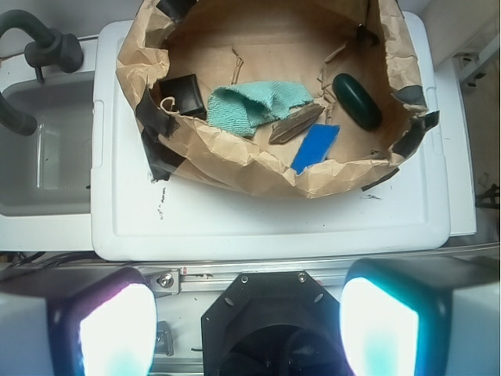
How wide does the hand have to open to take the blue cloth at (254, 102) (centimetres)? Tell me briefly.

Side to side, the width of the blue cloth at (254, 102) is about 4.5 centimetres.

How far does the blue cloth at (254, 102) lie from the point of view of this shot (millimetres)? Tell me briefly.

The blue cloth at (254, 102) appears at a camera distance of 265 millimetres.

